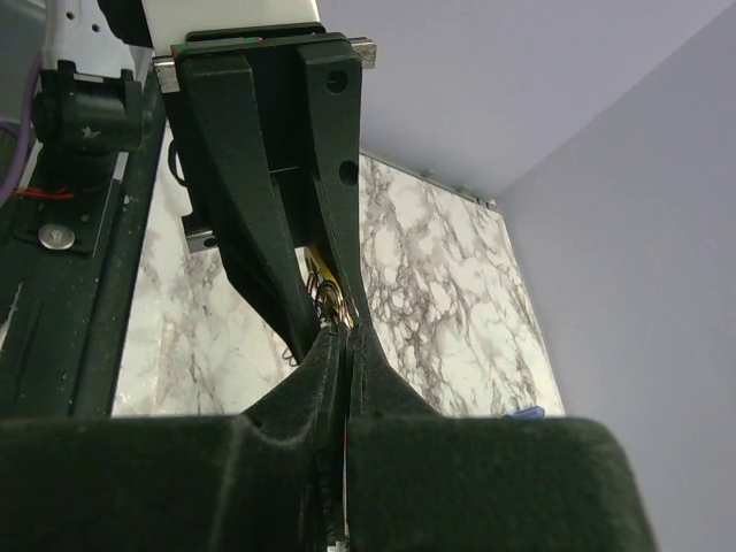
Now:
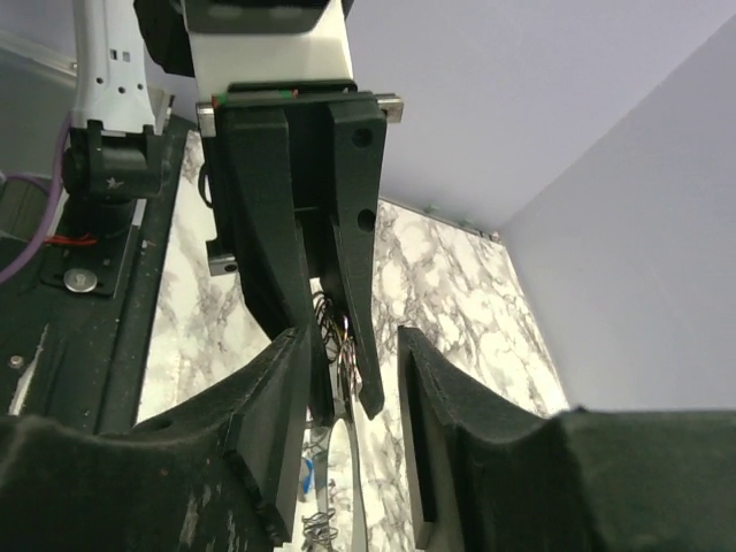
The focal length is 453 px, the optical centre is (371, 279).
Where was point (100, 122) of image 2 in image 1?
[72, 63]
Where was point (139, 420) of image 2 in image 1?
[121, 385]
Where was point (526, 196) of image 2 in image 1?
[526, 163]
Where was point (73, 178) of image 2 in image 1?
[44, 127]
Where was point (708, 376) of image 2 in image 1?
[696, 356]
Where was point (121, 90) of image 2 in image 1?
[95, 28]
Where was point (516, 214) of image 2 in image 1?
[515, 182]
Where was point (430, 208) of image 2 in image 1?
[427, 172]
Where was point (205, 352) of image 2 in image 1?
[189, 316]
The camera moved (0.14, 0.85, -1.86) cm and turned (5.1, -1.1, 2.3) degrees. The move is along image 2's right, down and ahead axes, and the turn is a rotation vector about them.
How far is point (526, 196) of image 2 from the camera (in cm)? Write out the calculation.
Match in image 1: (526, 163)
Lens distortion: small
With the camera's turn undone = (526, 163) rotated by (-5.1, 1.1, -2.3) degrees = (529, 198)
Parallax in x = 529 - 526 = 3 px, too small to triangulate
Depth by eye ~ 100.3 cm
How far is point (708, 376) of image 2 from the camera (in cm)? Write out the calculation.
Match in image 1: (696, 356)
Lens distortion: small
With the camera's turn undone = (696, 356) rotated by (-5.1, 1.1, -2.3) degrees = (719, 386)
Parallax in x = 719 - 708 = 11 px
Pixels from centre = 719 - 371 = 348 px
Depth = (focal length * move right - pixels from centre * move ahead) / parallax = (453 * 0.14 - 348 * (-1.86)) / 11 = (63.42 - (-647.28)) / 11 = 710.7 / 11 = 64.6 cm
